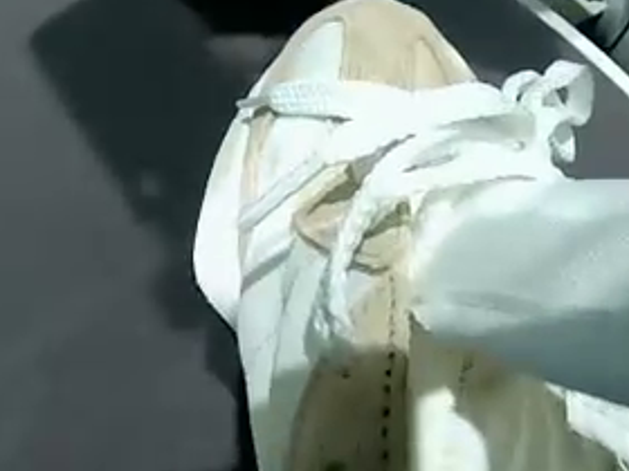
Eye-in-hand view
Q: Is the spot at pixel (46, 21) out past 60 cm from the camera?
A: No.
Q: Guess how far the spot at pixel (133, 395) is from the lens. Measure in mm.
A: It's roughly 216 mm from the lens.
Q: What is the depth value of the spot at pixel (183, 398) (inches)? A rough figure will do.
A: The camera is 9 in from the spot at pixel (183, 398).
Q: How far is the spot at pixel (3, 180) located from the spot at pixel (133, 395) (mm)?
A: roughly 173 mm
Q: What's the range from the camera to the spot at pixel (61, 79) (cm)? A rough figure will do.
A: 30 cm, roughly.
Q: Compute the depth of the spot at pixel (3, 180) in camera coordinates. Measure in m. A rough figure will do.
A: Looks like 0.26 m.
